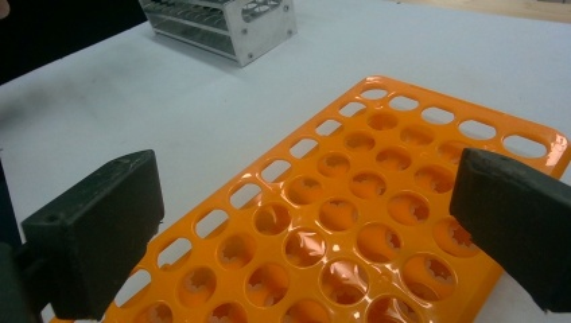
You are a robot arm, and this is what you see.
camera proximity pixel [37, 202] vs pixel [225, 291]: pixel [225, 291]
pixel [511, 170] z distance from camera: 68 millimeters
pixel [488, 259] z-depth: 111 millimeters
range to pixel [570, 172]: 182 millimeters
